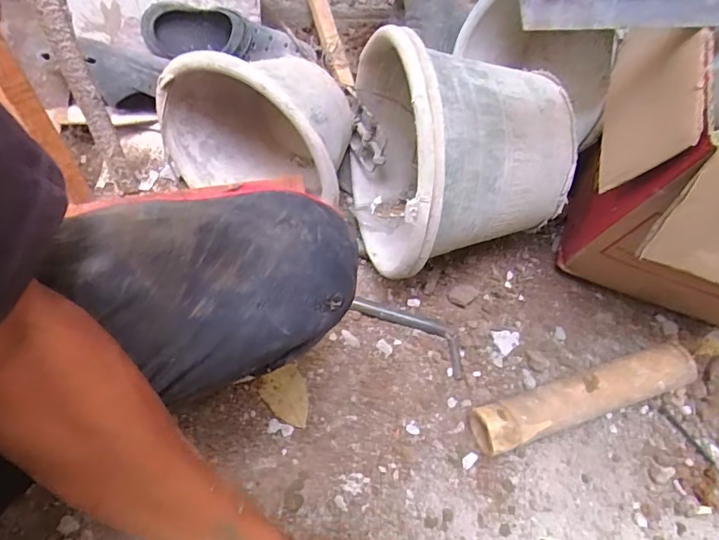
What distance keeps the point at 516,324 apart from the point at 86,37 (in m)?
0.85

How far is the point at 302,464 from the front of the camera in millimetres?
584

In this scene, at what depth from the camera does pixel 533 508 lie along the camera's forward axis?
57.1cm

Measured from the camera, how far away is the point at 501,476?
0.59 m

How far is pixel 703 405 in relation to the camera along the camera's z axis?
0.64 metres

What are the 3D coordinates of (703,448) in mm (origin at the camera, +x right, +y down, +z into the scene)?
(443, 230, 618)

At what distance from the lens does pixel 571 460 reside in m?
0.61

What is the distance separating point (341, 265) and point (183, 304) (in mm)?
108

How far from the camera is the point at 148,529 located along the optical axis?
30.1cm

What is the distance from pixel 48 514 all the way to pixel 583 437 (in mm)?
645

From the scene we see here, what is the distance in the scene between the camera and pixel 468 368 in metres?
0.65

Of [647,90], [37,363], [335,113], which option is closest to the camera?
[37,363]

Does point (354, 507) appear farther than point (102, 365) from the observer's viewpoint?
Yes

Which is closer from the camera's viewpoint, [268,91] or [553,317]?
[268,91]

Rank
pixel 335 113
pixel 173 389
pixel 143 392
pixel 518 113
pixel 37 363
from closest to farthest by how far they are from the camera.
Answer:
1. pixel 37 363
2. pixel 143 392
3. pixel 173 389
4. pixel 518 113
5. pixel 335 113

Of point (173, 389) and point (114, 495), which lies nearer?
point (114, 495)

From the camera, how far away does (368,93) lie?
26.21 inches

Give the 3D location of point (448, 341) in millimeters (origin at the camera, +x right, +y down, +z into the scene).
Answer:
(124, 99, 670)

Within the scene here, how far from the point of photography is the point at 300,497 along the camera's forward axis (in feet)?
1.84

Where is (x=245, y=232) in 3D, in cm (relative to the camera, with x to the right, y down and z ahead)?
(-7.6, -2.5, 31.9)

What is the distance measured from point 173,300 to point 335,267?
10.9 cm

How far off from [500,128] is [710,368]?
44.6 cm

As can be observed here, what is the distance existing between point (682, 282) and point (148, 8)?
0.86 metres
